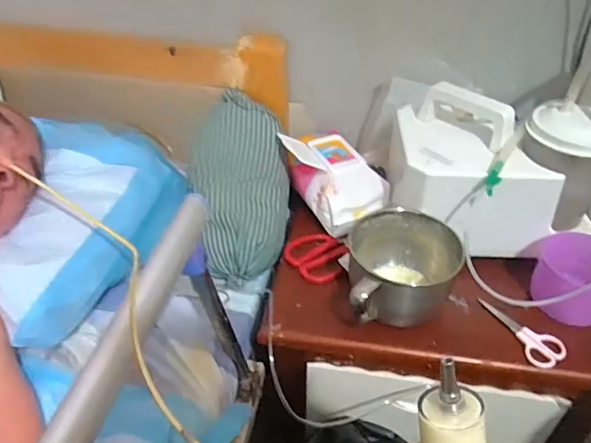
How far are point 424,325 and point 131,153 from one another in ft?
1.647

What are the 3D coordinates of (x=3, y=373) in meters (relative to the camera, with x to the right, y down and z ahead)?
(-0.311, 0.163, 0.530)

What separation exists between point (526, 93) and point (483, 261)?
269 mm

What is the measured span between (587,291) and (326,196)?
0.359 m

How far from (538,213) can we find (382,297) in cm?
24.6

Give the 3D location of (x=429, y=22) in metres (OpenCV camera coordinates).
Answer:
(0.205, -0.303, 0.718)

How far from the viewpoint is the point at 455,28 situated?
0.686 meters

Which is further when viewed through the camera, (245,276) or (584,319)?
(245,276)

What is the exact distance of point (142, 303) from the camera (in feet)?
1.409

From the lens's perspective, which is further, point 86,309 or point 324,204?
point 324,204

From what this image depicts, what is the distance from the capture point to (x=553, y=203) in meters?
0.604

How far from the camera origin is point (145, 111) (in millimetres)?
823

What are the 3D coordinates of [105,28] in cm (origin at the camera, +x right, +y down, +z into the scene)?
(-31.0, -31.7, 80.2)

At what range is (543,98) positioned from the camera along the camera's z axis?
714 millimetres

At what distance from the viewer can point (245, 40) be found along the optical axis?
28.88 inches

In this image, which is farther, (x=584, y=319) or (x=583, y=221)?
(x=583, y=221)

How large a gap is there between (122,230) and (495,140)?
0.505 metres

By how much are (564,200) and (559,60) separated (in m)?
0.212

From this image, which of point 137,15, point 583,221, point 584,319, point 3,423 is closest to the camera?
point 3,423

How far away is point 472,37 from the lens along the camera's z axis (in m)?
0.677

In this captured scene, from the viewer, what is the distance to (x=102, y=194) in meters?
0.685

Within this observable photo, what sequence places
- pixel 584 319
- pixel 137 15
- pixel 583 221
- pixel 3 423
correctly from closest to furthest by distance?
pixel 3 423
pixel 584 319
pixel 583 221
pixel 137 15

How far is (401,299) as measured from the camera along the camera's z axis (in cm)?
57.7
